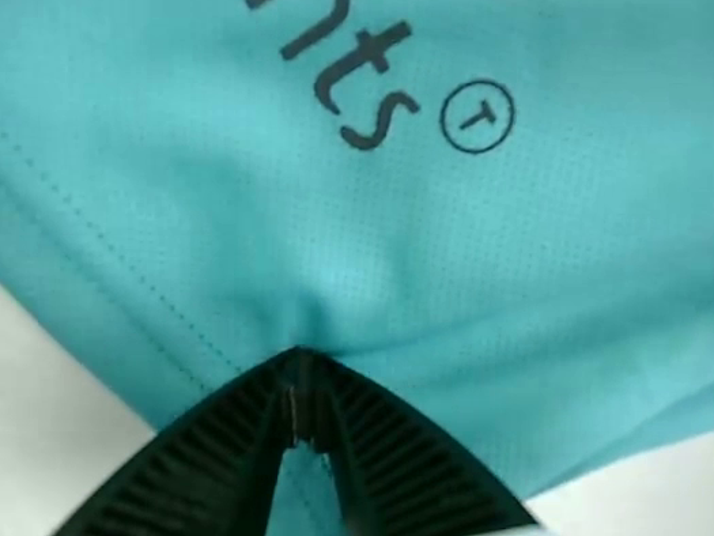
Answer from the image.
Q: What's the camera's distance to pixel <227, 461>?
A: about 94 mm
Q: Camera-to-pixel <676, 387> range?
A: about 123 mm
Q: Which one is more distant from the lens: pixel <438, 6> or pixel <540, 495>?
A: pixel <540, 495>
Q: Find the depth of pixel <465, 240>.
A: about 117 mm
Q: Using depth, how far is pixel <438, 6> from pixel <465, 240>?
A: about 41 mm
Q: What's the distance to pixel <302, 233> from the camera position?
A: about 117 mm
